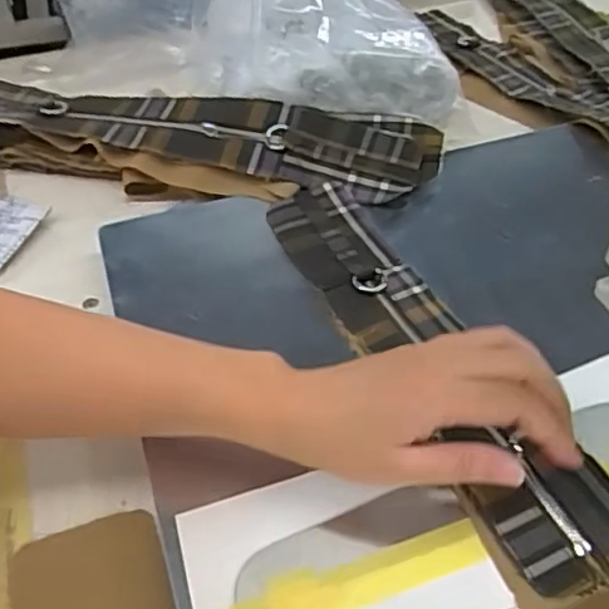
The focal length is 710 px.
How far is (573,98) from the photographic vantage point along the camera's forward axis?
2.281 ft

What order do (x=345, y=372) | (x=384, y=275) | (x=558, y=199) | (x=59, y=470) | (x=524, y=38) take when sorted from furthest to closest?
(x=524, y=38) → (x=558, y=199) → (x=384, y=275) → (x=59, y=470) → (x=345, y=372)

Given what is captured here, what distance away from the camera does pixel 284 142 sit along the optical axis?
0.593m

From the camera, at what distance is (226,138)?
608mm

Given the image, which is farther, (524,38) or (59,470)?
(524,38)

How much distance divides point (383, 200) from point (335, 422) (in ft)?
0.911

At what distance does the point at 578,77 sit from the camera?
715 millimetres

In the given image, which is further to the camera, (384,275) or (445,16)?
(445,16)

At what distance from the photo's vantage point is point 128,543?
399mm

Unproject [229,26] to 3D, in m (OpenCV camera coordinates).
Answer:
(-0.069, -0.259, 0.689)

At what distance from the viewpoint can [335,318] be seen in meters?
0.480

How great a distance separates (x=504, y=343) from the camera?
35.5cm

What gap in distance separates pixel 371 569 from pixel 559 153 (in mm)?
410

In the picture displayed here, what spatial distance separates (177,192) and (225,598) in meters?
0.366

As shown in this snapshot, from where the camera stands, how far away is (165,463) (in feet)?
1.416

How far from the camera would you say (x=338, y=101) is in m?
0.643

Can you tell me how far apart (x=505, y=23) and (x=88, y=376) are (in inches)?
26.03

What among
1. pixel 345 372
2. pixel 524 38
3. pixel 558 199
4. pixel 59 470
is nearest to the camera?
pixel 345 372

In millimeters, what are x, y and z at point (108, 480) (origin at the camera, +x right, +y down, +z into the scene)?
(-117, 106, 429)

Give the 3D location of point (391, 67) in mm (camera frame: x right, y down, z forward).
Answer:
(78, -209, 638)

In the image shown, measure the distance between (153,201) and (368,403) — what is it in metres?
0.354

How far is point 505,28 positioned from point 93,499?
67.7 cm

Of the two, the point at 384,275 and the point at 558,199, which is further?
the point at 558,199
